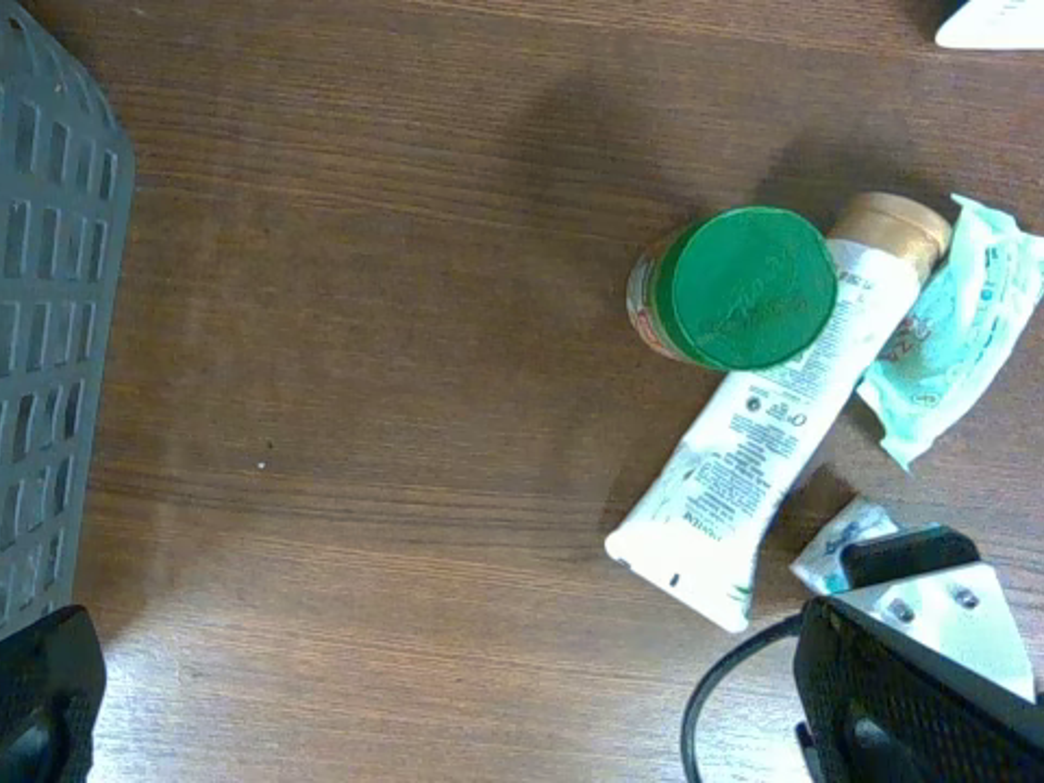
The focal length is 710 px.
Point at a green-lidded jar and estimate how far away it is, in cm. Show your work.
Location: (729, 286)
Endpoints: (708, 220), (758, 369)
Apparent size = sqrt((758 - 708)^2 + (369 - 220)^2) = 157 px
True size ≈ 6.2 cm
Distance = focal length * true size / apparent size = 710 * 6.2 / 157 = 28.0 cm
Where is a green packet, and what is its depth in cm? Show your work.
Location: (942, 357)
Endpoints: (888, 449), (1013, 217)
Apparent size = sqrt((1013 - 888)^2 + (449 - 217)^2) = 264 px
True size ≈ 11.7 cm
Distance = focal length * true size / apparent size = 710 * 11.7 / 264 = 31.5 cm
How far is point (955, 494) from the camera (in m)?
0.368
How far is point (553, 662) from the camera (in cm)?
38.2
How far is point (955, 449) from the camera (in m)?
0.365
